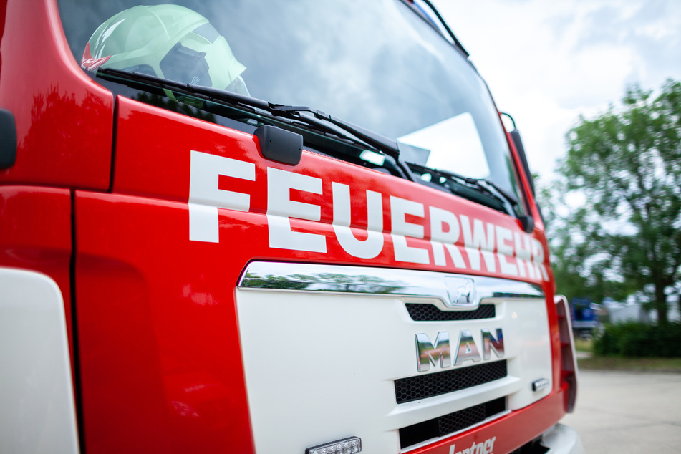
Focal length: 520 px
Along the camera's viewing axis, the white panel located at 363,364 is 4.9 ft out.
